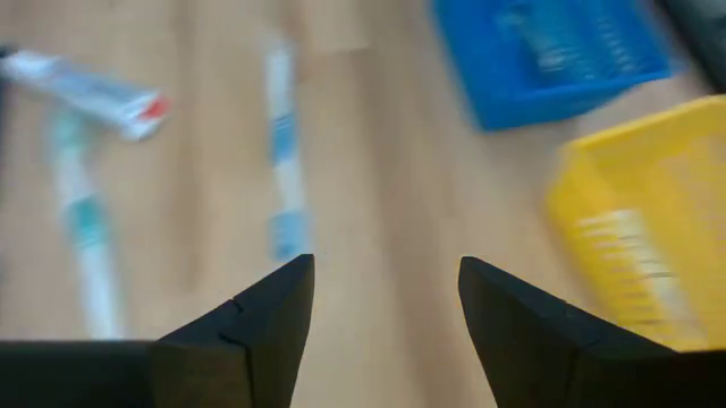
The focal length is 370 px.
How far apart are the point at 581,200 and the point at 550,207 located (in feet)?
0.12

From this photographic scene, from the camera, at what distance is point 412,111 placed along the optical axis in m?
0.27

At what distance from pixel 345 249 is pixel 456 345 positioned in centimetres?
8.4

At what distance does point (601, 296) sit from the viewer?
22.3cm

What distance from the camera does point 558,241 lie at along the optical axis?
235 millimetres

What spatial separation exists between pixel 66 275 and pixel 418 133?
23.6 centimetres

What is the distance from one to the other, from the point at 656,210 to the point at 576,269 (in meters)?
0.07

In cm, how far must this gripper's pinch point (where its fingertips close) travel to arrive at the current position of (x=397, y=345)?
11.7

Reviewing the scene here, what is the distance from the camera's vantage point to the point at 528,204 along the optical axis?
0.801ft

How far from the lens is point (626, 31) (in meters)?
0.24

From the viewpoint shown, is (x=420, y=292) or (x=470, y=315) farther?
(x=420, y=292)

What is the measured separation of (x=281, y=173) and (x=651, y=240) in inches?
9.57

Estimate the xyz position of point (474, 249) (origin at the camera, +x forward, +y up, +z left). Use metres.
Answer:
(0.231, -0.027, -0.072)

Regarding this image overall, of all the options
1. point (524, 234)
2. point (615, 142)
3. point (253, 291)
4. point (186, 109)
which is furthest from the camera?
point (186, 109)

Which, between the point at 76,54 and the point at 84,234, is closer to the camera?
the point at 84,234

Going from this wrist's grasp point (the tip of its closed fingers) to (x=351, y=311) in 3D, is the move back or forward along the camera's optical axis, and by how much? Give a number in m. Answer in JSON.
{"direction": "forward", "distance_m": 0.106}

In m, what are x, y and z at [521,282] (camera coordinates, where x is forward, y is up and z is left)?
(0.086, -0.018, -0.038)

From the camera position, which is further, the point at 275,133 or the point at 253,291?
the point at 275,133

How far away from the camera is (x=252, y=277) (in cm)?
21.9

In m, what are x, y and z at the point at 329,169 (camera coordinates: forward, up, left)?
(0.247, 0.024, 0.020)

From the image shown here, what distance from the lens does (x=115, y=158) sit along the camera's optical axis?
0.796 feet

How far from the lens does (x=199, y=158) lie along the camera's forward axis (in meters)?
0.25

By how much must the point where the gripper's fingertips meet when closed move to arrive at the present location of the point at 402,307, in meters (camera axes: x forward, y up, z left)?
(0.108, -0.041, -0.014)

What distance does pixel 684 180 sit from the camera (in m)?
0.24

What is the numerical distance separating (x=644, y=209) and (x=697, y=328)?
0.247ft

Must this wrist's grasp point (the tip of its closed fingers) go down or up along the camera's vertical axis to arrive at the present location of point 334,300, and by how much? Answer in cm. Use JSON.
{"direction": "down", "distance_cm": 3.7}

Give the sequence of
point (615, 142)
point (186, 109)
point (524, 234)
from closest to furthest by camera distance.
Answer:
point (615, 142)
point (524, 234)
point (186, 109)
